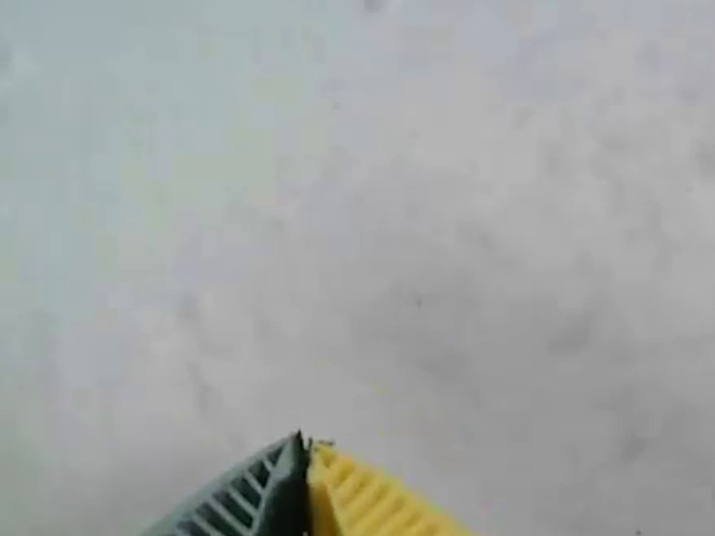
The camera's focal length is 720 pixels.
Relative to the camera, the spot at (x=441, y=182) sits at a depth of 211 mm.
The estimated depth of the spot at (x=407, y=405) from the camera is 182 mm.
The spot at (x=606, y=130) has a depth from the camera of 207 mm.
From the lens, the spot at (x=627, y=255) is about 188 mm away.
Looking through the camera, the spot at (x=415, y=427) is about 179 mm away.
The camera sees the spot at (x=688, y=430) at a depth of 165 mm.
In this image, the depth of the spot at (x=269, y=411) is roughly 189 mm.
